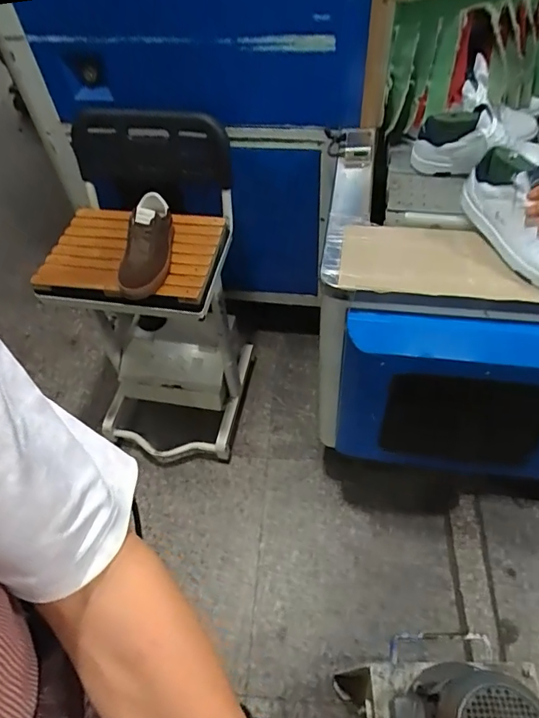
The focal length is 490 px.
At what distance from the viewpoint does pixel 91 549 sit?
308mm

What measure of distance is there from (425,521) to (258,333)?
0.820 metres

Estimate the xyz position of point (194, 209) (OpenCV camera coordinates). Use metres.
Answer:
(-0.180, -0.360, 1.177)

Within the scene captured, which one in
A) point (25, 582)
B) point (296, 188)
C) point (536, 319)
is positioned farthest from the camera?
point (296, 188)

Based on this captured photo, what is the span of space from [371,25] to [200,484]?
1.190 metres

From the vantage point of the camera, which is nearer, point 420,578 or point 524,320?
point 524,320

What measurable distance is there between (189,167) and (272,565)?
1.025m

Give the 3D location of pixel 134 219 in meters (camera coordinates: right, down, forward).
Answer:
(-0.288, -0.298, 1.044)

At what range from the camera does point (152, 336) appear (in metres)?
1.463

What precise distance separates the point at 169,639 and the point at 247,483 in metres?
1.143

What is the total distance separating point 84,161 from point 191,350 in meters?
0.563

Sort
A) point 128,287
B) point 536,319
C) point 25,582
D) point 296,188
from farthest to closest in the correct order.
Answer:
point 296,188, point 128,287, point 536,319, point 25,582

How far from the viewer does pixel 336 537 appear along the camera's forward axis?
133.5 cm

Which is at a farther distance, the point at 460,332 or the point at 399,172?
the point at 399,172

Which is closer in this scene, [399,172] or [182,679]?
[182,679]

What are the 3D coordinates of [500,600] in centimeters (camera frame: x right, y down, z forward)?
(56.9, 59.5, 120.8)

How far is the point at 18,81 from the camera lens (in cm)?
119.0

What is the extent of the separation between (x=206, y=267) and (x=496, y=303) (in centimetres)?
58.9

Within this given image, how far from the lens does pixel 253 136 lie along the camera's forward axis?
1.164 metres

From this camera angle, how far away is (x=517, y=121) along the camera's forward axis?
1.061 m

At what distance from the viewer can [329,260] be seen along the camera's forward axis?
856 millimetres

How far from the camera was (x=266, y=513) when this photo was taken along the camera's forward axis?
1.377 m

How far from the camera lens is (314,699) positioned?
1.096 meters
